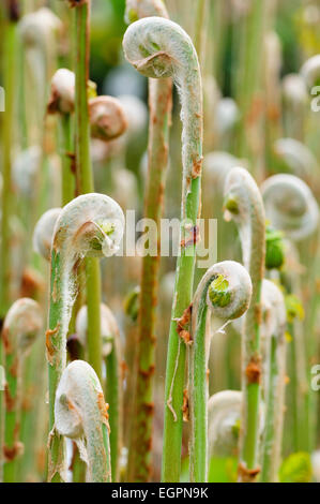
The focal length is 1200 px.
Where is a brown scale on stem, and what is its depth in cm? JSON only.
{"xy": [185, 326], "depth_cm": 59.9}
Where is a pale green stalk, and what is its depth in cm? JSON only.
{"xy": [184, 69], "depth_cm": 58.4}
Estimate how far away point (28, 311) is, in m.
0.768
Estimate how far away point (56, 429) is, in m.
0.599
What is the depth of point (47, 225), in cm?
74.0
